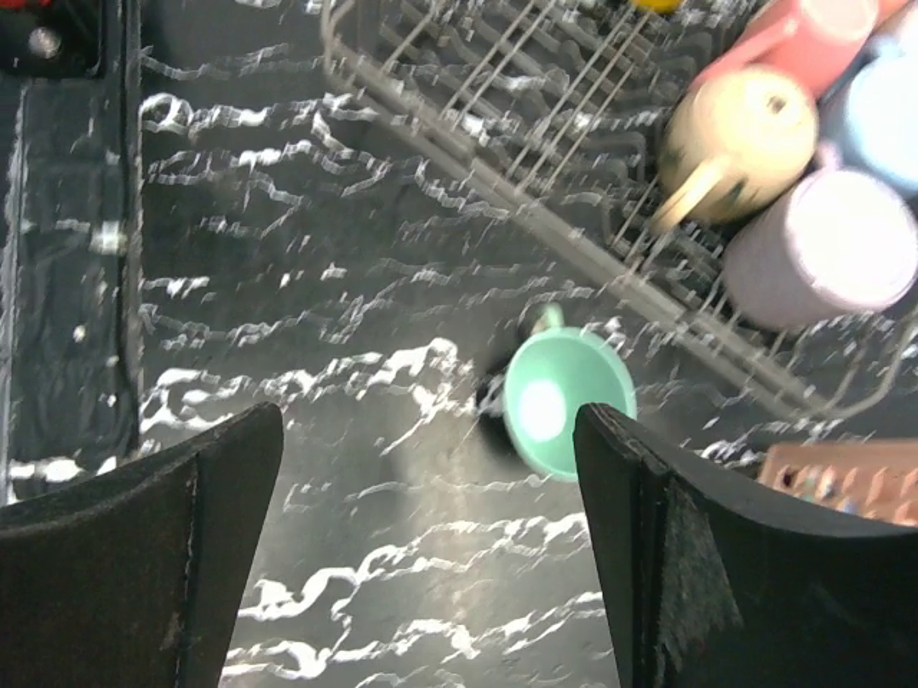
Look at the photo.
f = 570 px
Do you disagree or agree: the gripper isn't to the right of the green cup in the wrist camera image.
agree
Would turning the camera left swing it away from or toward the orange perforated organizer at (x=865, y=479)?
away from
